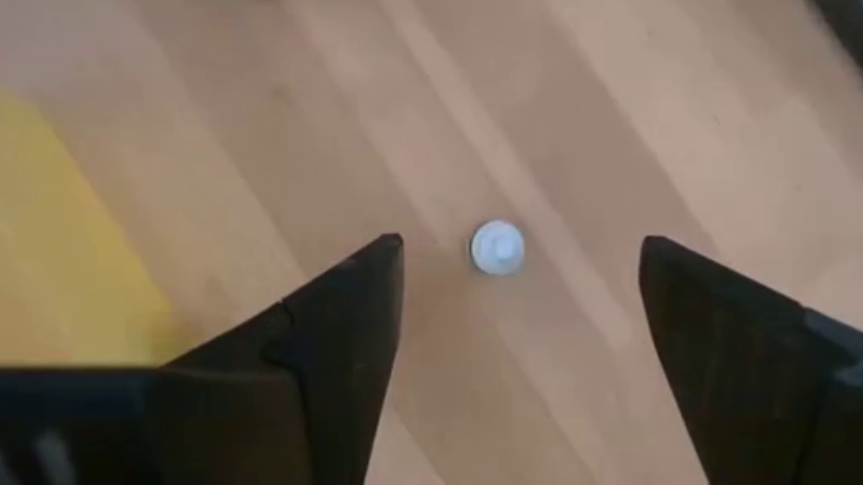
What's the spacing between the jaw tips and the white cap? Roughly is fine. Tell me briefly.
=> I'd put it at 96 millimeters.
